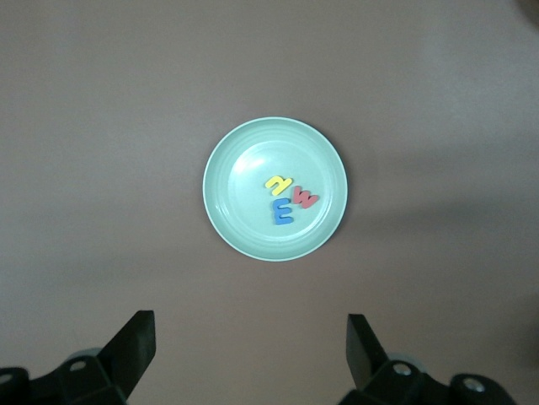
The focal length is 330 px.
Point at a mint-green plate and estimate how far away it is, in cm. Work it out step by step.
Position in the image: (270, 147)
Endpoints: (274, 117), (274, 261)
Size in pixels = 261 − 117 = 144 px
Physical size ≈ 20.0 cm
Distance = focal length × physical size ÷ size in pixels = 330 × 20.0 ÷ 144 = 45.8 cm
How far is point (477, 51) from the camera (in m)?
0.421
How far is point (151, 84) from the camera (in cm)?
47.0
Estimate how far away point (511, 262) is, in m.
0.459
